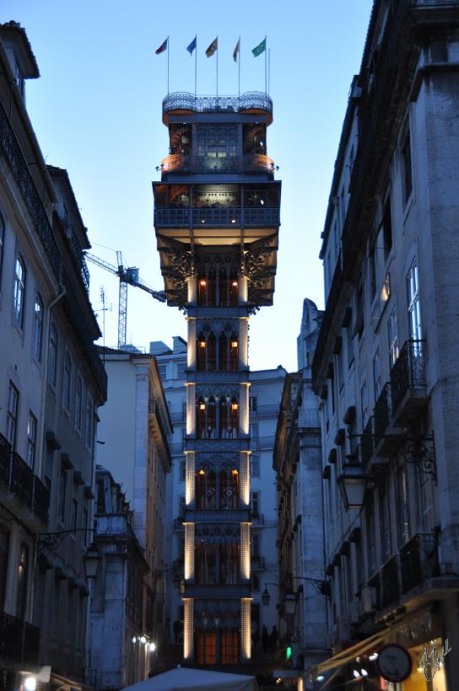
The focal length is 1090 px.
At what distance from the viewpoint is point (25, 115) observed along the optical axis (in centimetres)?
2598

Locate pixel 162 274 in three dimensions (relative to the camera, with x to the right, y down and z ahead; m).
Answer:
(-4.12, -4.38, 67.25)

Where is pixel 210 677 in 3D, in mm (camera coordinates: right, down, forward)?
(-287, 5013, 16531)

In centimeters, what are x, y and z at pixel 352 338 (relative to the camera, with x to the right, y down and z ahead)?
(340, -20, 3030)

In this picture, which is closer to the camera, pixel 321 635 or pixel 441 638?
pixel 441 638

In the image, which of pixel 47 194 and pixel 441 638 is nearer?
pixel 441 638

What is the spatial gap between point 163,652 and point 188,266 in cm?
2395

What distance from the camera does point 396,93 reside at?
829 inches

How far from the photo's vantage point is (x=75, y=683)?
30.1 metres

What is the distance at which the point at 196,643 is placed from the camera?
60.0m

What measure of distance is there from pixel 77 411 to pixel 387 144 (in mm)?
16610

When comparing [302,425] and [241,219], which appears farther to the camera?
[241,219]

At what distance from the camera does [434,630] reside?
1788 centimetres

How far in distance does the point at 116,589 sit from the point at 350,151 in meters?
26.9

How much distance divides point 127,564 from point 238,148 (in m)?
27.8

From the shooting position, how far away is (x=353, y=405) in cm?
2989

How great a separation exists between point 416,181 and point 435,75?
1901 mm

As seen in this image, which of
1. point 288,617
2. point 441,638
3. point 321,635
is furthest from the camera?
point 288,617

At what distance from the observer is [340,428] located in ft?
108

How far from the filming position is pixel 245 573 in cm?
6122

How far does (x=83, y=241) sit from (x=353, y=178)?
15.1 metres

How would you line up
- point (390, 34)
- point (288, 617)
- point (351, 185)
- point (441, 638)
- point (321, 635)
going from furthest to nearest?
point (288, 617)
point (321, 635)
point (351, 185)
point (390, 34)
point (441, 638)

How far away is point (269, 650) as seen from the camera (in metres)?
66.2
